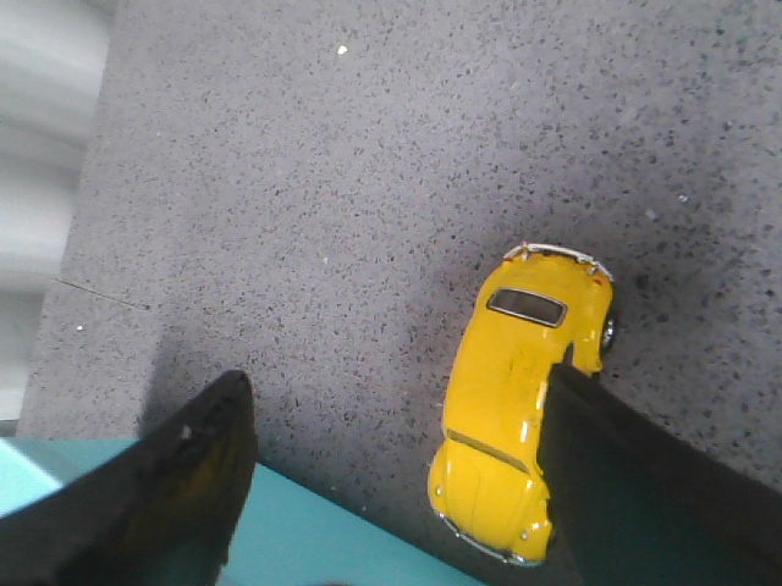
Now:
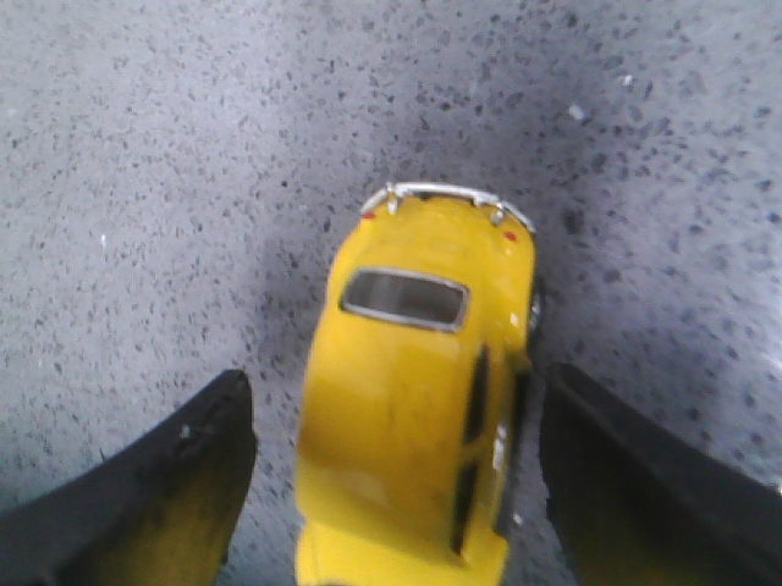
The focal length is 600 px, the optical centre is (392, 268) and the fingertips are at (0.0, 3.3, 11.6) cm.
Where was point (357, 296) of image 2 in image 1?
[497, 301]
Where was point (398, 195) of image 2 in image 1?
[529, 250]
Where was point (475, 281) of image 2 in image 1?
[571, 303]
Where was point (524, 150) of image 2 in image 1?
[615, 233]
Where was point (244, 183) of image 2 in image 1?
[427, 234]
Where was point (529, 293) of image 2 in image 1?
[605, 317]
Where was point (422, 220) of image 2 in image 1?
[542, 265]
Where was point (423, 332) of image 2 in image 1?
[536, 325]
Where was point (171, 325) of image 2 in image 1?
[361, 319]
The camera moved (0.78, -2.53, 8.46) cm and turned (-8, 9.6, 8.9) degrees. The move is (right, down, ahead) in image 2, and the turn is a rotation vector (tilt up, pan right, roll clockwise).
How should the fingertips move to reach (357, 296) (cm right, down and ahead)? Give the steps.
In image 1: (497, 301)
Lens distortion: small
Corrected for the turn = (497, 301) rotated by (8, -9.6, -8.9) degrees = (393, 209)
Shift in y = 209 - 296 = -87 px
Pixels from centre = 209 - 268 = -59 px
Depth = (focal length · move down - pixels from centre · move ahead) / shift = (600 · (-2.53) - (-59) · 8.46) / (-87) = (-1518 - (-499.14)) / (-87) = -1018.86 / (-87) = 11.7 cm
Right of the camera = (x - centre x) · depth / focal length = (357 - 392) · 11.7 / 600 = -0.7 cm
Down from the camera = (y - centre y) · depth / focal length = (296 - 268) · 11.7 / 600 = 0.5 cm
Offset = (right, down, depth) - fingertips = (-0.7, 0.5, 11.7) - (0.0, 3.3, 11.6) = (-0.7, -2.8, 0.1) cm
If I closed now, would that point be between the fingertips? no
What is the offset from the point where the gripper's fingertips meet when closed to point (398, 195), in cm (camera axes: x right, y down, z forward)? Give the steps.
In image 1: (529, 250)
Lens distortion: small
Corrected for the turn = (529, 250) rotated by (8, -9.6, -8.9) degrees = (417, 154)
Shift in y = 154 - 195 = -41 px
Pixels from centre = 154 - 268 = -114 px
Depth = (focal length · move down - pixels from centre · move ahead) / shift = (600 · (-2.53) - (-114) · 8.46) / (-41) = (-1518 - (-964.44)) / (-41) = -553.56 / (-41) = 13.5 cm
Right of the camera = (x - centre x) · depth / focal length = (398 - 392) · 13.5 / 600 = 0.1 cm
Down from the camera = (y - centre y) · depth / focal length = (195 - 268) · 13.5 / 600 = -1.6 cm
Offset = (right, down, depth) - fingertips = (0.1, -1.6, 13.5) - (0.0, 3.3, 11.6) = (0.1, -4.9, 1.9) cm
If I closed now, would that point be between the fingertips? no
